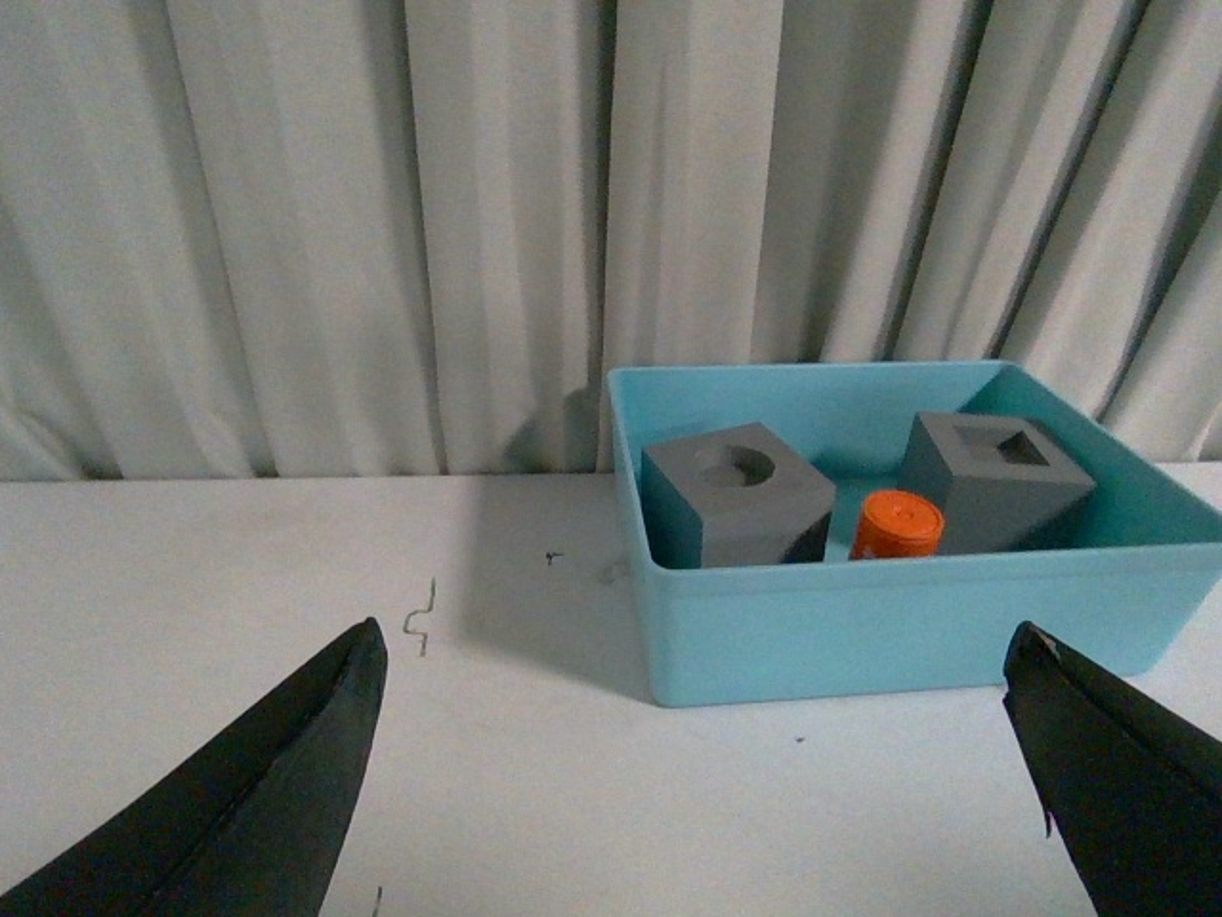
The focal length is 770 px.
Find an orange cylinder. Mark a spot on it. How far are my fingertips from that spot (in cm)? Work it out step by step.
Where the fingertips would meet: at (677, 630), depth ~ 10.2 cm
Orange cylinder: at (902, 524), depth ~ 43.5 cm
Ahead = object depth - fingertip depth = 43.5 - 10.2 = 33.3 cm
Right of the fingertips ~ 15.8 cm
Down from the fingertips ~ 1.0 cm
Distance = sqrt(ahead**2 + right**2 + down**2) = sqrt(33.3**2 + 15.8**2 + 1.0**2) = 36.9 cm
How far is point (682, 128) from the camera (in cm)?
47.1
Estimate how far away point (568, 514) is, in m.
0.587
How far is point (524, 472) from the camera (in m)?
0.634
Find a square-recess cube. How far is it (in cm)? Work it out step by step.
Position in the image: (1003, 482)
Edges: (900, 483), (1095, 483)
Span in pixels = 1095 - 900 = 195 px
Real span ~ 12.2 cm
Depth = focal length * real span / span in pixels = 770 * 12.2 / 195 = 48.2 cm
